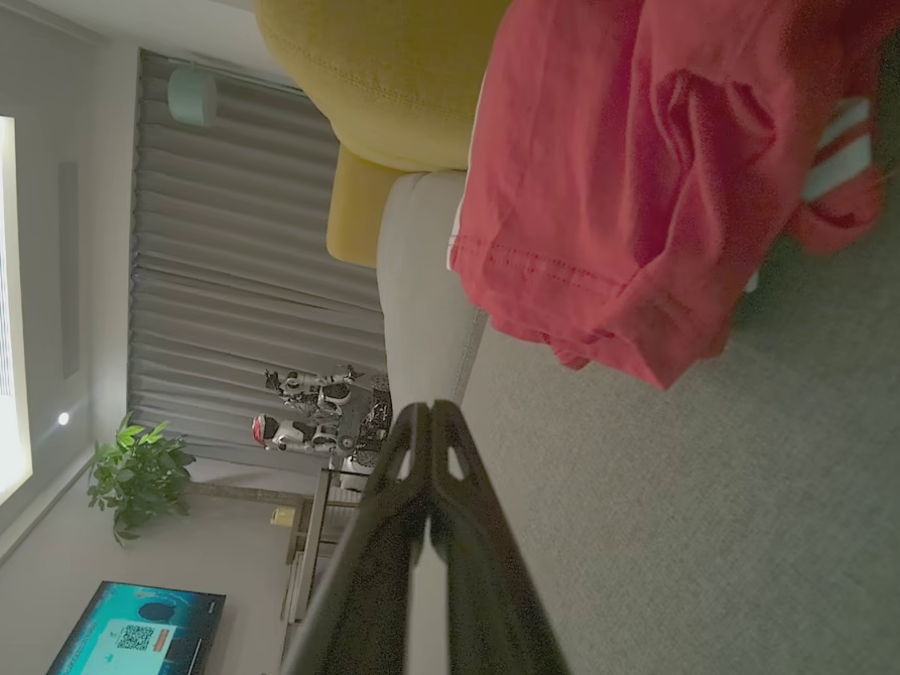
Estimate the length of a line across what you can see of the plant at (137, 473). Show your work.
Physical size ≈ 67.0 cm
Edges: (117, 431), (158, 515)
Apparent size = √((158 - 117)² + (515 - 431)²) = 93 px
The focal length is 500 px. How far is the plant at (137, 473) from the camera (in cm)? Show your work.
Depth = focal length × physical size / apparent size = 500 × 67.0 / 93 = 360.2 cm
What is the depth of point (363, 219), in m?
2.911
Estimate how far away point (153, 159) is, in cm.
345.8
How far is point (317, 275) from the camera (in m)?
3.869
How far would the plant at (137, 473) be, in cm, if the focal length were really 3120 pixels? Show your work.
Depth = focal length × physical size / apparent size = 3120 × 67.0 / 93 = 2247.7 cm
